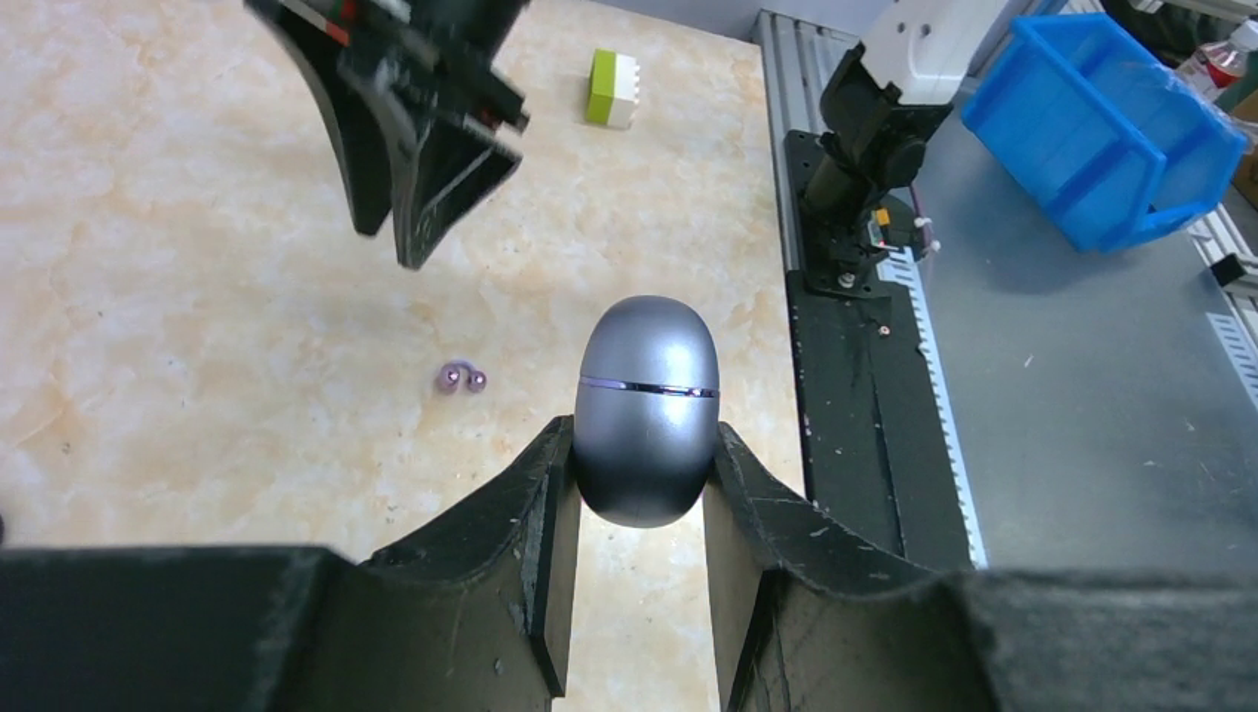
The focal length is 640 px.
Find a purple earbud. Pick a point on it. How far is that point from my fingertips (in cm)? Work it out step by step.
Where the fingertips would meet: at (639, 439), depth ≈ 14.9 cm
Purple earbud: at (456, 374), depth ≈ 41.4 cm
Ahead = object depth - fingertip depth = 41.4 - 14.9 = 26.5 cm
Right of the fingertips ≈ -11.8 cm
Down from the fingertips ≈ -0.7 cm
Distance = √(ahead² + right² + down²) = √(26.5² + (-11.8)² + (-0.7)²) = 29.0 cm
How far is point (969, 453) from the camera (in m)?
0.489
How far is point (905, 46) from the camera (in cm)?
43.0
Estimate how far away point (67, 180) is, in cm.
42.5
